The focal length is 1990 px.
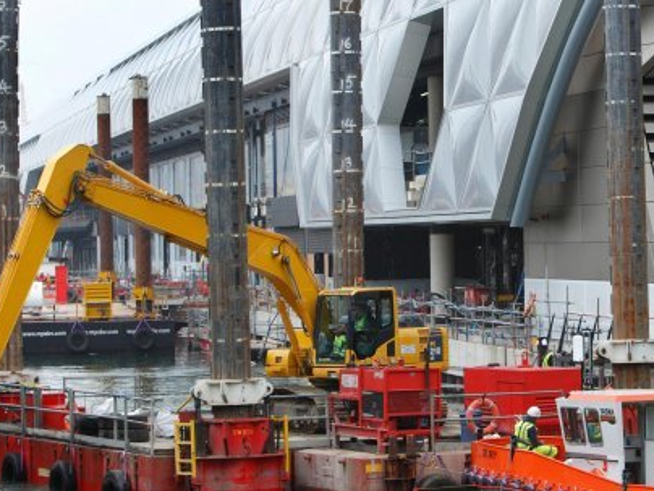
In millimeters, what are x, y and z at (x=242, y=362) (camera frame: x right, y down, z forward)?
(-1619, 2226, 38310)

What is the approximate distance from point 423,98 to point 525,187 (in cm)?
2081

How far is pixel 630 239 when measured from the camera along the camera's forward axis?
41802 millimetres

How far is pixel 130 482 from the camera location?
128 feet

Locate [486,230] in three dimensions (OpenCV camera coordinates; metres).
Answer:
(5.76, -0.52, 71.80)

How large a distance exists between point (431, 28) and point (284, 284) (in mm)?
21904

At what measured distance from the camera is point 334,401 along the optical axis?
130 ft

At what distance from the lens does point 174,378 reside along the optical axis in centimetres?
7307

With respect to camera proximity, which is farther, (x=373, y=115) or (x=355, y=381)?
(x=373, y=115)

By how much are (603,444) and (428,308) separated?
3795 centimetres

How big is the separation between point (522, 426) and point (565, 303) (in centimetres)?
2121

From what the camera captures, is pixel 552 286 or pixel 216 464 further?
pixel 552 286

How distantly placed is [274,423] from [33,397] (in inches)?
364

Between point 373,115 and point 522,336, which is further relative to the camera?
point 373,115

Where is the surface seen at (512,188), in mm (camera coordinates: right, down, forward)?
(5513, -1683, 59066)

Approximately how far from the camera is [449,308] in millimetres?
67218

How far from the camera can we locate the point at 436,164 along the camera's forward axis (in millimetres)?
65227

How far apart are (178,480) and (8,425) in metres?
8.91

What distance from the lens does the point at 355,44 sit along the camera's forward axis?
2218 inches

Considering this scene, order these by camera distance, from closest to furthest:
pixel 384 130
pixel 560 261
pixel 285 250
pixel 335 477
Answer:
1. pixel 335 477
2. pixel 285 250
3. pixel 560 261
4. pixel 384 130

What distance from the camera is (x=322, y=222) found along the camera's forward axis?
7866 cm

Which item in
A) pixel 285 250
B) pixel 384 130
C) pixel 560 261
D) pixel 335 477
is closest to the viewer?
pixel 335 477

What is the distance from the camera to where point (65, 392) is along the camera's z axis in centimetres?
4330
